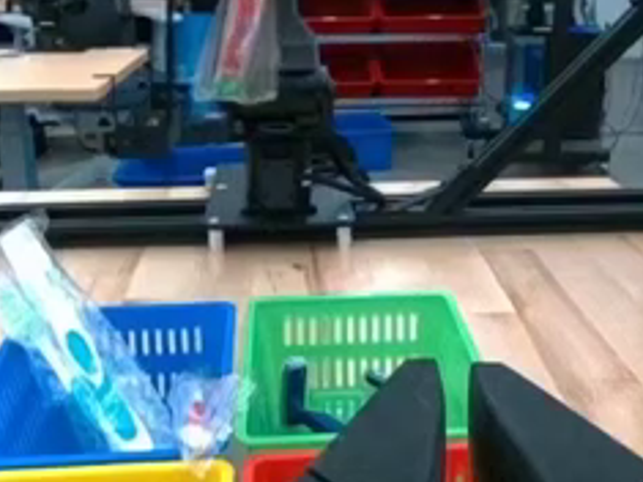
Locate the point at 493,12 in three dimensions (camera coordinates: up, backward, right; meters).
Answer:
(0.940, -3.627, 0.714)

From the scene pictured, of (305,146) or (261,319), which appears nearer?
(261,319)

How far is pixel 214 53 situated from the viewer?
37.6cm

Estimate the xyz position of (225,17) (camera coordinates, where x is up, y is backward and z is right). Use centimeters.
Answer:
(9.1, -36.7, -3.8)

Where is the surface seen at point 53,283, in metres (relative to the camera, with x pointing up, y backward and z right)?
(-0.021, -0.446, -0.132)

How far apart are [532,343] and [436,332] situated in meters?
0.111

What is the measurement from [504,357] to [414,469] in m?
0.485

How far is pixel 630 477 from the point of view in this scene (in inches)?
2.84

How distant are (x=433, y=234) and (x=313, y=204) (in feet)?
0.354

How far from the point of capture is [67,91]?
1.923 m

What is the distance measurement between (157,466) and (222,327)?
0.152m

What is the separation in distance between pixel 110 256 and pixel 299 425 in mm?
332

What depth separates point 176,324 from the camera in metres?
0.481

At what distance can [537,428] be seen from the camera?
8.3 centimetres

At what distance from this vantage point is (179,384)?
1.510ft

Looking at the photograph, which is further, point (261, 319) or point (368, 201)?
point (368, 201)

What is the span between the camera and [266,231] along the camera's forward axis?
0.756 m

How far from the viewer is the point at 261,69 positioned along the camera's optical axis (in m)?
0.392

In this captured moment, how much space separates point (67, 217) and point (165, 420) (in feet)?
1.448

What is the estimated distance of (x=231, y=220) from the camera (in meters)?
0.750
